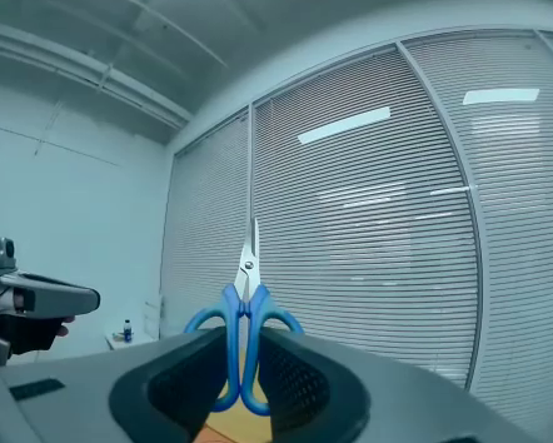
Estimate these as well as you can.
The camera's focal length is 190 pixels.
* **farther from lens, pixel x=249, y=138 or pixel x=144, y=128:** Pixel x=144, y=128
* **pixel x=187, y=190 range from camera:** 5.3 ft
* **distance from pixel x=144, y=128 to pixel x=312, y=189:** 7.1 ft
